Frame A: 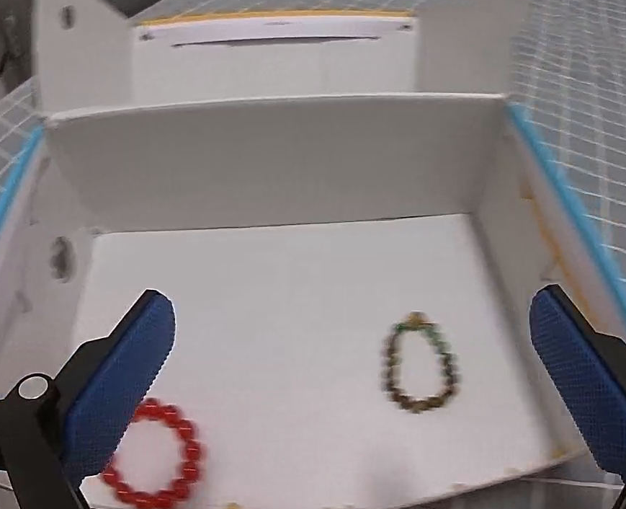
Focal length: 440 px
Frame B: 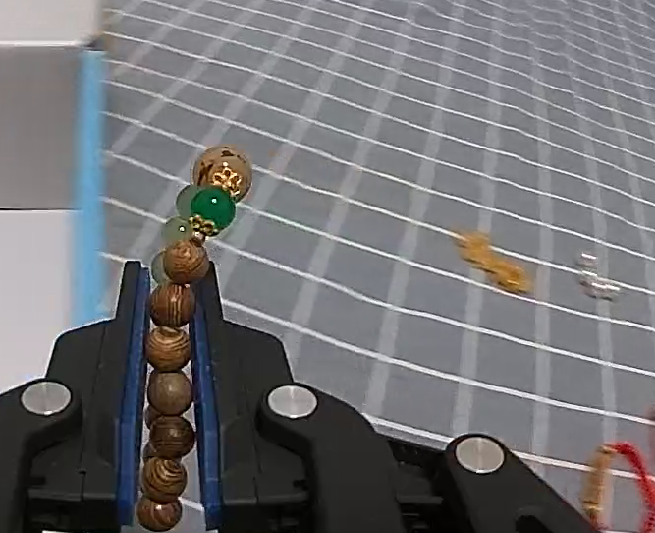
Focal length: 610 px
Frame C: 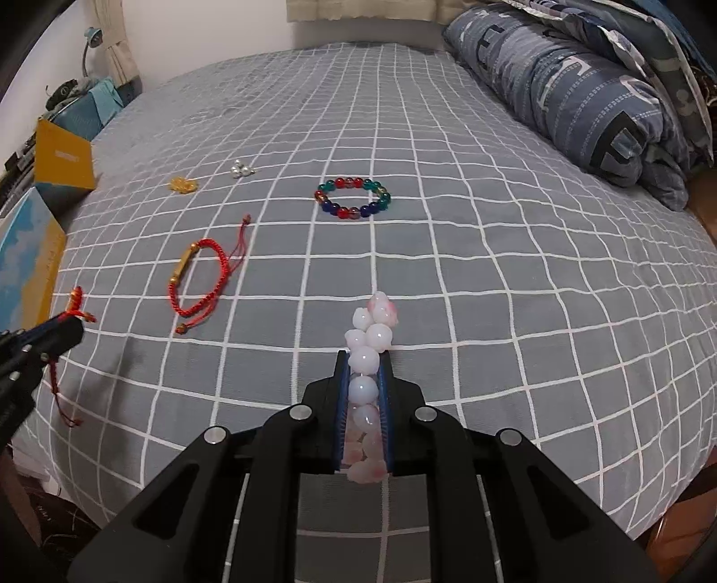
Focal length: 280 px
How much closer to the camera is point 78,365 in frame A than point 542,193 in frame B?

37.7 cm

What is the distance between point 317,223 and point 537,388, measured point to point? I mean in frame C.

around 20.8 cm

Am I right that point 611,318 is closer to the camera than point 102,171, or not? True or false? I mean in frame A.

true

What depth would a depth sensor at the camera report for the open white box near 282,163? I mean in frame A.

around 30.5 cm

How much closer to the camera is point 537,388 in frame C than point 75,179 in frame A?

15.2 cm

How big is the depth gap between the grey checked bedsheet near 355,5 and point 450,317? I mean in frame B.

around 23.7 cm

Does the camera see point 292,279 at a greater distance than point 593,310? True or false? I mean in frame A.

true

